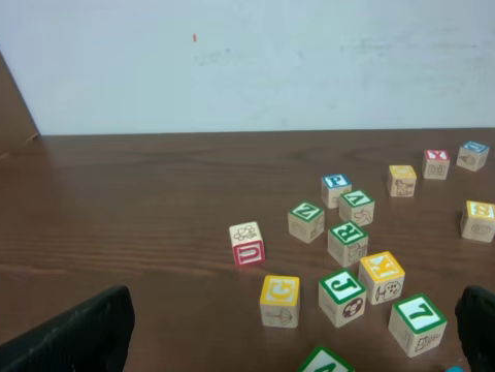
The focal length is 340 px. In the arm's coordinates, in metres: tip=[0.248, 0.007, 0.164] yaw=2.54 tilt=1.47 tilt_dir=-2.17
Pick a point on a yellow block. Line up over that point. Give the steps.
Yellow block: pixel (281, 300)
Spot straight below the gripper: below the image
Gap right in the image: about -0.012 m
Gap up in the image: about 0.119 m
Image right, in the arm's axes = (cos(yaw), sin(yaw)) = (cos(2.54), sin(2.54)) = (-0.824, 0.566)
Image up, in the arm's axes = (-sin(yaw), cos(yaw)) = (-0.566, -0.824)
Move = gap right * image right + gap up * image up = -0.012 * (-0.824, 0.566) + 0.119 * (-0.566, -0.824) = (-0.057, -0.105) m
New position = tip + move = (0.248, 0.007) + (-0.057, -0.105) = (0.191, -0.098) m
Distance to move = sqrt((-0.057)^2 + (-0.105)^2) = 0.119 m
Lined up to begin with (within 0.02 m)? 0.119 >= 0.02, so no
